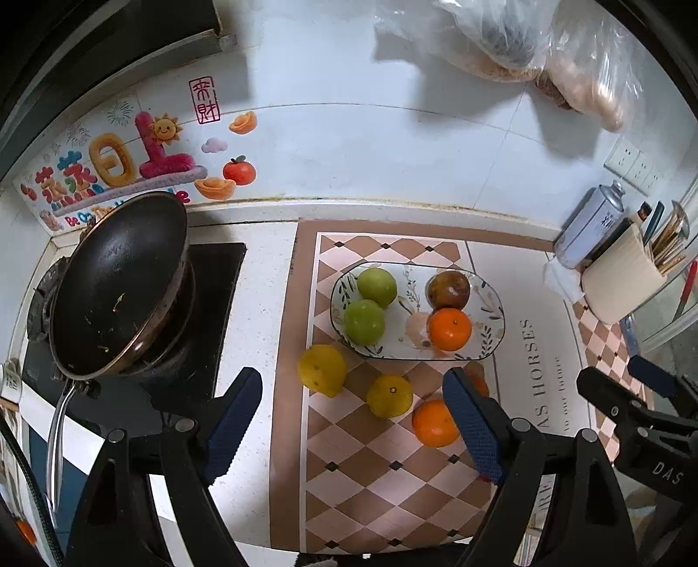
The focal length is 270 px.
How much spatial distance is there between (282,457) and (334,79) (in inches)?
19.85

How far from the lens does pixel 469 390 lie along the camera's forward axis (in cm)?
9.1

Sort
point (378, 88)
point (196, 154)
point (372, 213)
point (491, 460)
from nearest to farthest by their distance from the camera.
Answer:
point (491, 460) → point (378, 88) → point (196, 154) → point (372, 213)

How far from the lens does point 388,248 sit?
47.2 centimetres

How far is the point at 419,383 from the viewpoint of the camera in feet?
1.165

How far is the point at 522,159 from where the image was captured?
357mm

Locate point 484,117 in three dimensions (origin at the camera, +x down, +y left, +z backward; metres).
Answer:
(-0.270, -0.205, -0.302)

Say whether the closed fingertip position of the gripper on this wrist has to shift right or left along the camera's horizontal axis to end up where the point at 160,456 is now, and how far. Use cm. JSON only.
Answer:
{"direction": "left", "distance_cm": 5.5}

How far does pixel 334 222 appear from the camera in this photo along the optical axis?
0.498 m

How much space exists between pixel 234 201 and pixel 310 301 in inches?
10.10

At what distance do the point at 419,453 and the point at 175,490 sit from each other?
1.103 feet

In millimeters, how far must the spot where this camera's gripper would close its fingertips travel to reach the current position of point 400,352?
245

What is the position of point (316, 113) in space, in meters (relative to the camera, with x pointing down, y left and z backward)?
(-0.262, 0.048, -0.319)

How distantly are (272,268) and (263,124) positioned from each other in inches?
9.43

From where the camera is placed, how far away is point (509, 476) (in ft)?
0.164

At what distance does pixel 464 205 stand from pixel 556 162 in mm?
216

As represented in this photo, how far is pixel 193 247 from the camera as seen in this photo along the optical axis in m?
0.454

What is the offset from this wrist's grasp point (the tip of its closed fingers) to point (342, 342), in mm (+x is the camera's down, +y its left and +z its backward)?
(33, 10, -251)

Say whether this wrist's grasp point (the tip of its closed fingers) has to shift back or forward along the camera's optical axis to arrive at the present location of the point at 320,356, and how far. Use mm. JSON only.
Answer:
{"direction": "forward", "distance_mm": 184}

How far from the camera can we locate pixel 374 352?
1.164 ft

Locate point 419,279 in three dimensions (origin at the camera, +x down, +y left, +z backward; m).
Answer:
(-0.027, -0.113, -0.424)

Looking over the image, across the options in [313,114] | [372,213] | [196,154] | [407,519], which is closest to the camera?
[407,519]

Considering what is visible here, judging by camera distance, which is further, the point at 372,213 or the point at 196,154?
the point at 372,213

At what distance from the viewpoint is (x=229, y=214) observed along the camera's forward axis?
473 millimetres

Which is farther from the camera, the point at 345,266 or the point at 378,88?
the point at 345,266

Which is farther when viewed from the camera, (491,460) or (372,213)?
(372,213)

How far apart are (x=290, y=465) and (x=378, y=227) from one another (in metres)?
0.427
